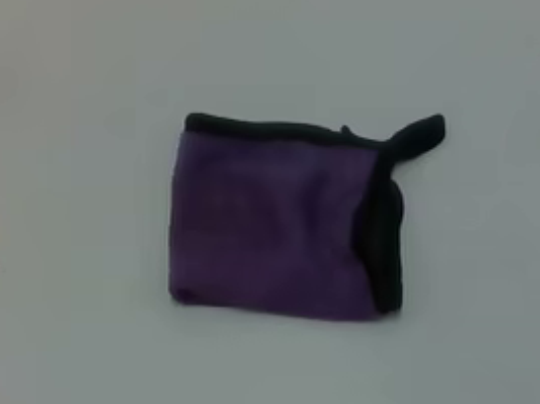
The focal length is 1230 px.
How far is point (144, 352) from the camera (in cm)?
57.2
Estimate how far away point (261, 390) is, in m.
0.563
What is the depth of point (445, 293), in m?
0.593
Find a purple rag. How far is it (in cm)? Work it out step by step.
Location: (286, 209)
Edge pixels: (172, 216), (401, 218)
Span in pixels = √((401 - 172)² + (218 - 216)²) = 229 px
Real span ≈ 11.3 cm
Distance from the camera = focal length × real span / span in pixels = 1230 × 11.3 / 229 = 60.7 cm
